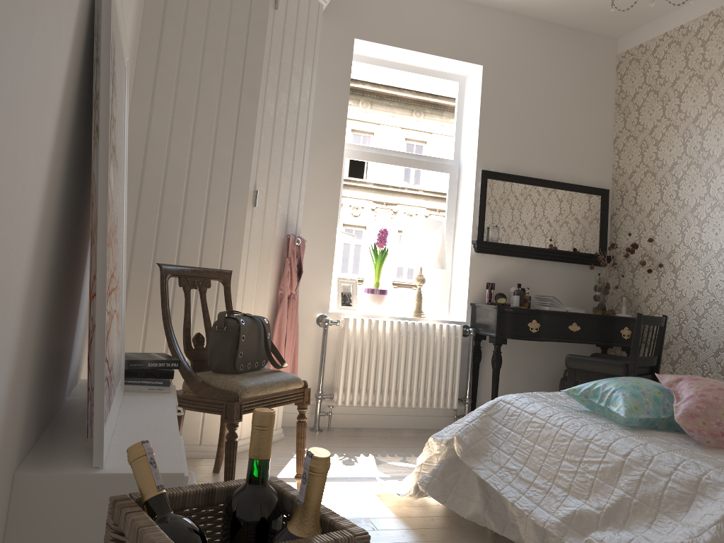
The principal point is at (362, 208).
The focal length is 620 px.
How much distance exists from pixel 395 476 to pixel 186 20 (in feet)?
8.02

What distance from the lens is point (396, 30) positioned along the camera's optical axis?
13.8 feet

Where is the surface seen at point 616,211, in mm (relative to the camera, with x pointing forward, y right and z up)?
(4554, 1856, -17)

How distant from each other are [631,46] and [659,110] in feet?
2.10

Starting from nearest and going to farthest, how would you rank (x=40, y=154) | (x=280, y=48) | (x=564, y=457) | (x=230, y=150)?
(x=40, y=154) → (x=564, y=457) → (x=230, y=150) → (x=280, y=48)

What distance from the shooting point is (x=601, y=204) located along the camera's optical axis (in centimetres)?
458

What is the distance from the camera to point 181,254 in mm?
3018

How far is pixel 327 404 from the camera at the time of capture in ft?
12.5

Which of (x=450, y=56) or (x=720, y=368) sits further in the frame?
(x=450, y=56)

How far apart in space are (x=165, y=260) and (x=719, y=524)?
242cm

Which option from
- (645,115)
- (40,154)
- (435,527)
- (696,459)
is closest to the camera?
(40,154)

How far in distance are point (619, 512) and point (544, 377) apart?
273 cm

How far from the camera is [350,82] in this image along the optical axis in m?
4.06

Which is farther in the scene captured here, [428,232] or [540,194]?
[540,194]

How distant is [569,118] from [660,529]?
3457mm

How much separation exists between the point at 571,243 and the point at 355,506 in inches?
105

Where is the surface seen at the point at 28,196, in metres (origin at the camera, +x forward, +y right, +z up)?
(1.05, -0.56, 0.02)

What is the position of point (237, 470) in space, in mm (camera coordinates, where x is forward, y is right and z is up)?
(2811, -562, -1180)

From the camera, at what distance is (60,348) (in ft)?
5.48

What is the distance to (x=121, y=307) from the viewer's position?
206 cm

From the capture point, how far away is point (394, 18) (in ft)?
13.8

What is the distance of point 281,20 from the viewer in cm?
337

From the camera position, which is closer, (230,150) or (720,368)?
(230,150)
